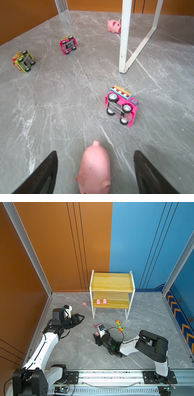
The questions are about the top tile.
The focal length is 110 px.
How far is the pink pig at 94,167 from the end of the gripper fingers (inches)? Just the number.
0.7
